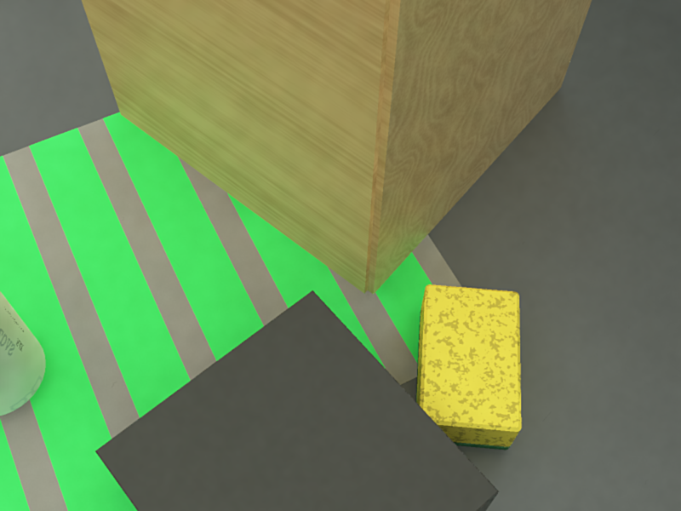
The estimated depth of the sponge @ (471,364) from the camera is 520 mm.
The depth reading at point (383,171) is 460 mm.
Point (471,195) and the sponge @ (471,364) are 158 mm apart.
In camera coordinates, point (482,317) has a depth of 536 mm.
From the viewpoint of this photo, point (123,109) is 652 mm away.
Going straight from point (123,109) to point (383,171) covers 279 mm.
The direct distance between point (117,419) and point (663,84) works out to 494 mm.
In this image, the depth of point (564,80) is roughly 686 mm.
